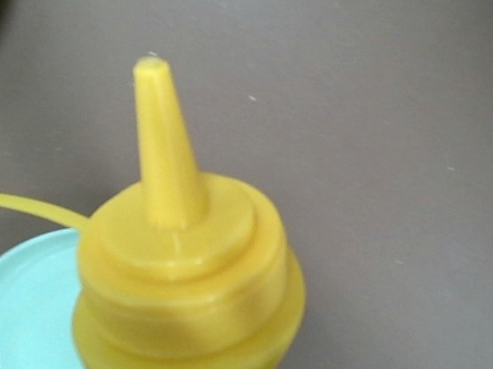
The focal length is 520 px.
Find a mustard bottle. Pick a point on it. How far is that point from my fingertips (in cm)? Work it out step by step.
Where the fingertips would meet: at (227, 363), depth ≈ 16.4 cm
Mustard bottle: at (192, 305), depth ≈ 9.6 cm
Forward = object depth - fingertip depth = 9.6 - 16.4 = -6.8 cm
Right of the fingertips ≈ -0.2 cm
Down from the fingertips ≈ -3.5 cm
Straight-line distance = √(forward² + right² + down²) = √((-6.8)² + (-0.2)² + (-3.5)²) = 7.7 cm
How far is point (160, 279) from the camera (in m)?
0.097
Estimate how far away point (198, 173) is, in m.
0.114
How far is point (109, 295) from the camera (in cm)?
9.7
